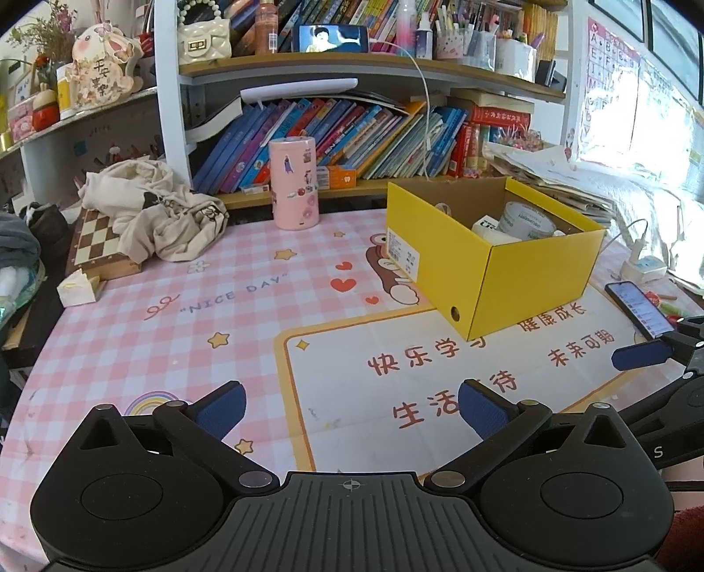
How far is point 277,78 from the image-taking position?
62.8cm

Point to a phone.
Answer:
(640,310)

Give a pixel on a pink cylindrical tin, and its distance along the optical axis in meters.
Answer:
[294, 182], 0.534 meters

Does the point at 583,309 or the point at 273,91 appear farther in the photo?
the point at 273,91

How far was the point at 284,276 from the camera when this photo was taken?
46.2 centimetres

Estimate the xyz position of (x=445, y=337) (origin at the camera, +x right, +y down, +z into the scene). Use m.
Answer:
(0.104, 0.038, 0.360)

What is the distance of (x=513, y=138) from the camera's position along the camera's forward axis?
73.4 cm

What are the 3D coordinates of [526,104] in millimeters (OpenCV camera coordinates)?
(481, -555, 701)

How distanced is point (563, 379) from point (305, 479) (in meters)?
0.34

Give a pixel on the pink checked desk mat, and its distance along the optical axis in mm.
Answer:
(176, 325), 369 mm

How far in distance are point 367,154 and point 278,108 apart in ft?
0.74

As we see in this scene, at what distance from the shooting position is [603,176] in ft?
3.26

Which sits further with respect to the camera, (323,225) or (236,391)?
(323,225)

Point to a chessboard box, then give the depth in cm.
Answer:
(99,246), 43.3 cm

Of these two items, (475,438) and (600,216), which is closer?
(475,438)

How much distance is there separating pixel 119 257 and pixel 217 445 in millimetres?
514

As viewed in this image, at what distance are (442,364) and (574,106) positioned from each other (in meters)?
0.84

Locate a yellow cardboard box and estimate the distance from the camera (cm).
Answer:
(541, 273), 33.6 cm

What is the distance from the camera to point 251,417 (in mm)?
273

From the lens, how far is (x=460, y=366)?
0.33 meters

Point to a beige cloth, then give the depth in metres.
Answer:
(154, 207), 0.462 metres

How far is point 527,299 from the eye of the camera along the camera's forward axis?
0.36 m

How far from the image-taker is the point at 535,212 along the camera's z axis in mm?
433
